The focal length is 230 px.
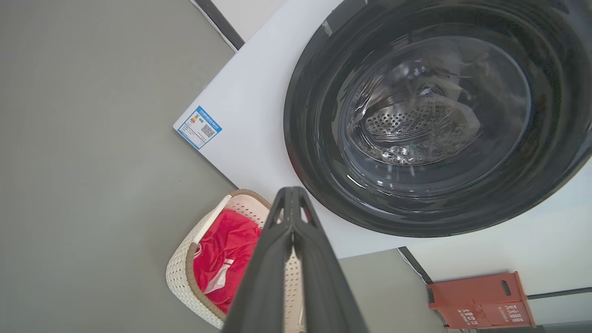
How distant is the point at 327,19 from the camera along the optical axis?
1.153 feet

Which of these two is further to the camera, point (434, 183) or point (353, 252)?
point (353, 252)

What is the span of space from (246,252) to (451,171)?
486 mm

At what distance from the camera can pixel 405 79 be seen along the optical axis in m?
0.41

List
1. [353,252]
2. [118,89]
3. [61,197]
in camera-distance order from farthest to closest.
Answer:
[353,252]
[118,89]
[61,197]

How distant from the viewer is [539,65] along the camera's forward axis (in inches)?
12.23

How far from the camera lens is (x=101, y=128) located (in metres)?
0.45

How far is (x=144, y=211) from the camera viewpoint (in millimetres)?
456

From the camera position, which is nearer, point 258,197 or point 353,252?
point 258,197

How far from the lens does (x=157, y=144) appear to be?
0.53 m

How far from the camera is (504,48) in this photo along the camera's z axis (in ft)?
1.04

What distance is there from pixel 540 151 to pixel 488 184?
0.342 feet

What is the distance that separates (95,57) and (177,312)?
1.912 ft

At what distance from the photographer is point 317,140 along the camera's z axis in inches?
19.41

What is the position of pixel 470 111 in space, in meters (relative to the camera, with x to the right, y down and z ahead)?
(0.335, -0.124, 0.425)

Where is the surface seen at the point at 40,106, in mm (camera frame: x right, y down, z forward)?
(-458, -125, 385)

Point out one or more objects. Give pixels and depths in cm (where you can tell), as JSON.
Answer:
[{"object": "basket", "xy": [182, 271], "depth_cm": 38.2}, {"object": "red box", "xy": [481, 300]}]

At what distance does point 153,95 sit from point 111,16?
236mm
